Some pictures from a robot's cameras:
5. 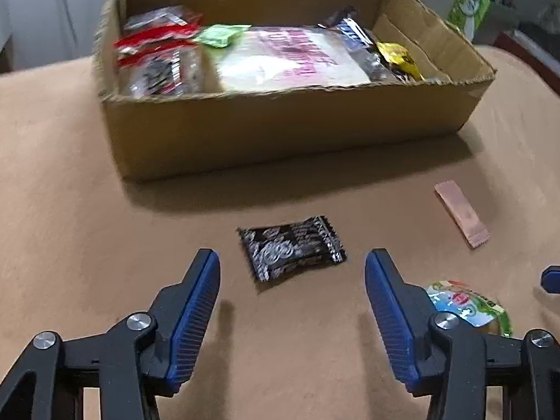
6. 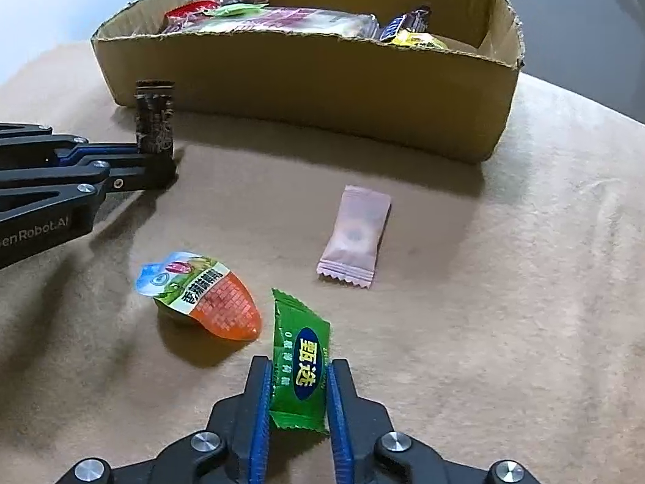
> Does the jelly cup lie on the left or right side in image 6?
Left.
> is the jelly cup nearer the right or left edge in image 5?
Right.
